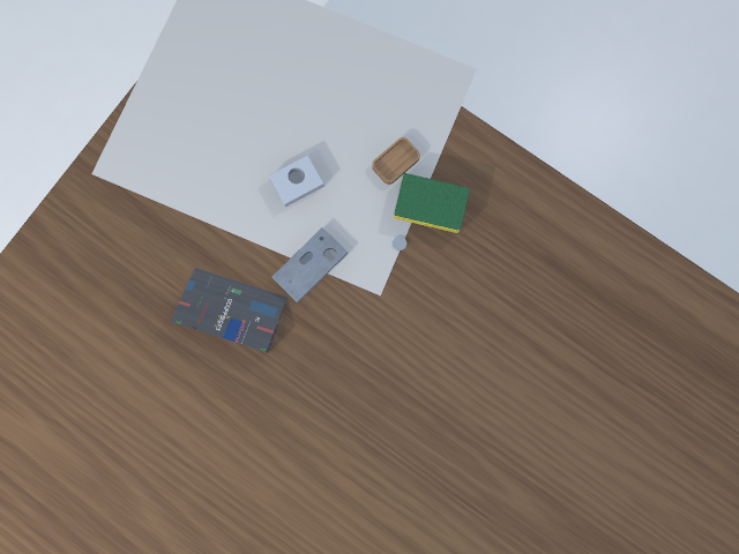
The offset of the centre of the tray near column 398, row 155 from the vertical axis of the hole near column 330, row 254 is 0.176 m.
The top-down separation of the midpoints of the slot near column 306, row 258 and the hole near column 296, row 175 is 0.125 m.
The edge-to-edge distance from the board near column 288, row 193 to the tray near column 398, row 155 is 0.078 m.
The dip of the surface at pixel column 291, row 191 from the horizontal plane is 1 degree.
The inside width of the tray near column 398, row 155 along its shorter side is 0.037 m.
